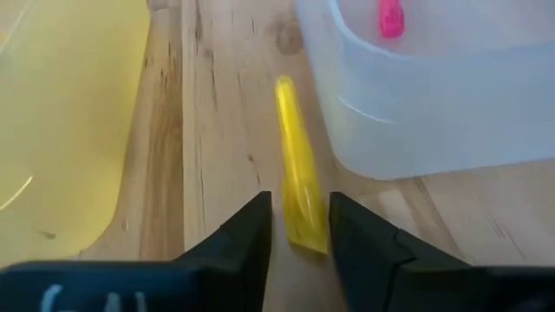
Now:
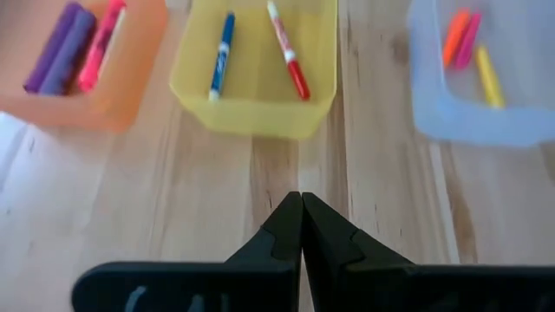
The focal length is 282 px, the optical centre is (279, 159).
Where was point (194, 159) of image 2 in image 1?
out of view
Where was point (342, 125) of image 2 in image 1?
[175, 195]
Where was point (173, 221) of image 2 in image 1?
out of view
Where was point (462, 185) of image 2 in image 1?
hidden
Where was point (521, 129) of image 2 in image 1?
out of view
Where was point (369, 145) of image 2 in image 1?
hidden
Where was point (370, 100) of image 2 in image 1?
[237, 128]
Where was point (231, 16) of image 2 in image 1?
out of view
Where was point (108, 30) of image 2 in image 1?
out of view
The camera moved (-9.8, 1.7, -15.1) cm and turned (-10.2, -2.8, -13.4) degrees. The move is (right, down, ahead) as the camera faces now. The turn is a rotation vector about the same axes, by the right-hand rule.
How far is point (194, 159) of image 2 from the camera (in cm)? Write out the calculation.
Match in image 1: out of view, so can't triangulate
Estimated depth ≈ 25.8 cm
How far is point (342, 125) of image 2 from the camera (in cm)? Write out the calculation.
Match in image 1: (175, 195)
Lens distortion: small
Without the rotation = (175, 195) rotated by (10.2, 2.8, 13.4) degrees = (191, 122)
Parallax in x = 191 − 342 = -151 px
Pixels from centre = 191 − 279 = -88 px
Depth = (focal length × move right − pixels from centre × move ahead) / parallax = (282 × (-9.8) − (-88) × (-15.1)) / (-151) = (-2763.6 − 1328.8) / (-151) = -4092.4 / (-151) = 27.1 cm
